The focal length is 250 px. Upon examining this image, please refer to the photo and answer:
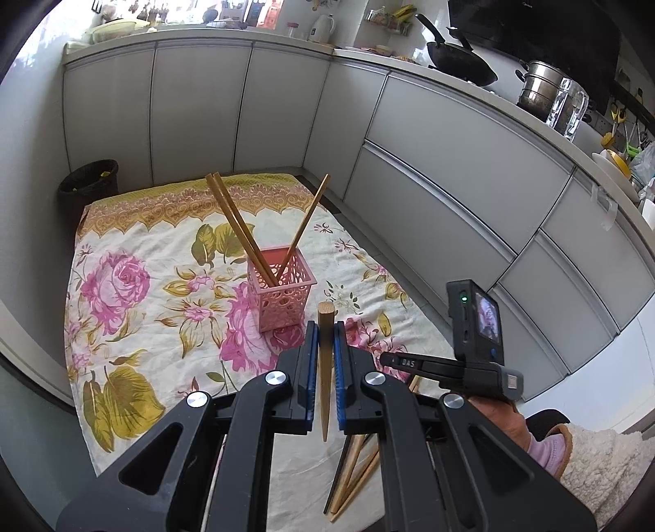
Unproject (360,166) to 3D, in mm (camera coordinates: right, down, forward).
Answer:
(138, -429, 1001)

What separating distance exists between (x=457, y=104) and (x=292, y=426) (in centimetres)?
86.7

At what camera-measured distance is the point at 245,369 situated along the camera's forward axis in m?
0.308

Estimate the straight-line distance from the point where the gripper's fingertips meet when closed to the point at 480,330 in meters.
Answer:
0.153

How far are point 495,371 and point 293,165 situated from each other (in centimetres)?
135.5

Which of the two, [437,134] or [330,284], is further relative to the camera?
[437,134]

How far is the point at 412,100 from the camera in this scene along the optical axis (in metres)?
0.703

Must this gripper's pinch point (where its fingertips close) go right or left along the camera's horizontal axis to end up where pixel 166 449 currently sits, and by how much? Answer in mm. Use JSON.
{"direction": "left", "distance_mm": 42}

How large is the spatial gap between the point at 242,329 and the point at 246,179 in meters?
0.434

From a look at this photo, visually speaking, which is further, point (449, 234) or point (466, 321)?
point (449, 234)

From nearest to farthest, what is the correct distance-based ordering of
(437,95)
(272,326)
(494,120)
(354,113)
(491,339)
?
(491,339) < (272,326) < (494,120) < (437,95) < (354,113)

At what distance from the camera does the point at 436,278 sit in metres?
0.848

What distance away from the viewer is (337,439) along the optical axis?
0.876 ft

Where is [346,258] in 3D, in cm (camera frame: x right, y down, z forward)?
(4.0, -2.0, 52.1)

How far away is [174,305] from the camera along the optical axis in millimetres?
337

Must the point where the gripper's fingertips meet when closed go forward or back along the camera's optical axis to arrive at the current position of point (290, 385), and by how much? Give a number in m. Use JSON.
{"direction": "back", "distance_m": 0.057}

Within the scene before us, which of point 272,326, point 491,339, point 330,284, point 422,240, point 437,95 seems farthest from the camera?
point 422,240

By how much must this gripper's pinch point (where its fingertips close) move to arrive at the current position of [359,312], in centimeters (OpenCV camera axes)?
(5.5, 4.2, 29.9)

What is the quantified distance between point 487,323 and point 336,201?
43.19 inches

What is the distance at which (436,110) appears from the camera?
0.651 m

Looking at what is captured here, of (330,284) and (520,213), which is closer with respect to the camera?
(330,284)

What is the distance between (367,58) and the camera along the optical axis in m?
0.746

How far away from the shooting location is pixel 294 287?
0.305 metres

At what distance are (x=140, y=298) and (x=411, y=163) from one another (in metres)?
0.873

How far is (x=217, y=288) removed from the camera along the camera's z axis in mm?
385

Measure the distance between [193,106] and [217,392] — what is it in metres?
1.027

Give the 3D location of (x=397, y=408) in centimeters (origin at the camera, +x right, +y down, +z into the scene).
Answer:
(2.0, 3.9, 6.1)
